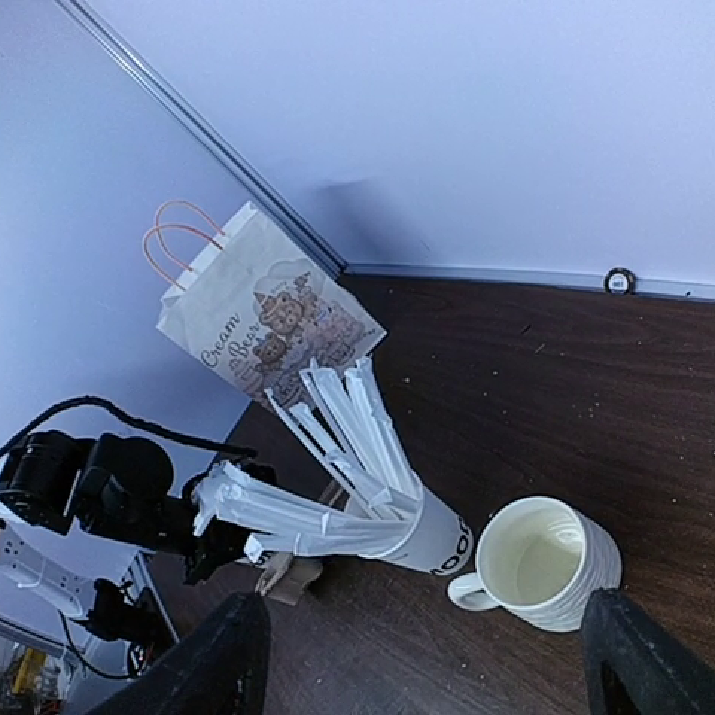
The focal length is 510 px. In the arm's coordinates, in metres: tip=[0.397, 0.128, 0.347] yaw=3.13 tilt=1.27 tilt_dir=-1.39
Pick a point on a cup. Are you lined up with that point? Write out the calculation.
Cup: at (544, 554)
Spot straight below the gripper: (669, 694)
Gap right in the image ≈ -0.082 m
Gap up in the image ≈ 0.146 m
Image right, in the arm's axes = (cos(yaw), sin(yaw)) = (cos(3.13), sin(3.13)) = (-1.000, 0.012)
Image up, in the arm's axes = (-sin(yaw), cos(yaw)) = (-0.012, -1.000)
Move = gap right × image right + gap up × image up = -0.082 × (-1.000, 0.012) + 0.146 × (-0.012, -1.000) = (0.080, -0.147) m
Target = tip + move = (0.397, 0.128) + (0.080, -0.147) = (0.477, -0.019) m
Length of the move = √(0.080² + (-0.147)²) = 0.167 m
Lined up (within 0.02 m)? 0.167 ≥ 0.02, so no
